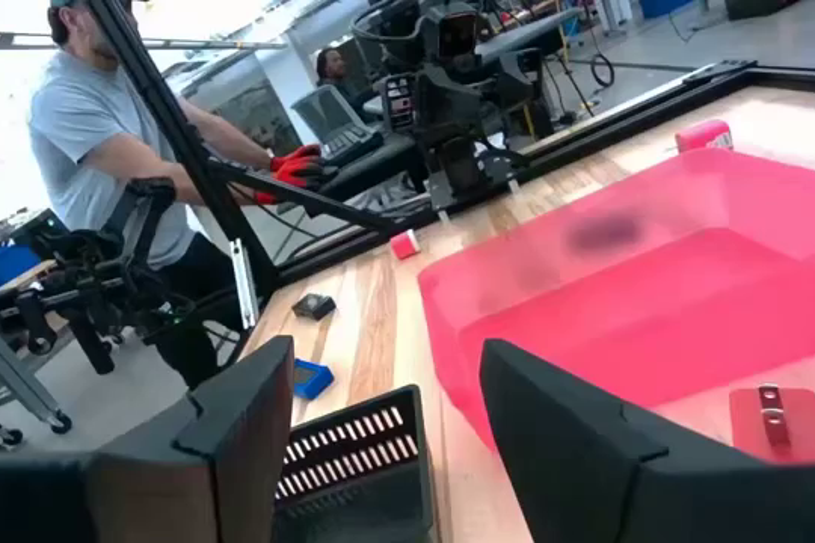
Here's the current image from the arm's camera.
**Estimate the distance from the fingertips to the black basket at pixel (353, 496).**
26.8 cm.

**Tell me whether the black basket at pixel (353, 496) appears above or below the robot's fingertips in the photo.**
Below.

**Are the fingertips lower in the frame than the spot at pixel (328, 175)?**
Yes.

